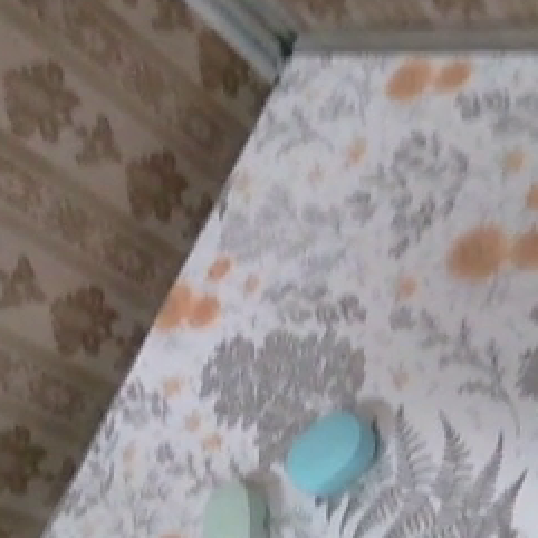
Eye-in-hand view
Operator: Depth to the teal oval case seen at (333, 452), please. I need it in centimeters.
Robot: approx. 54.3 cm
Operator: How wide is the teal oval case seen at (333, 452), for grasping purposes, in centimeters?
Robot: approx. 6.1 cm
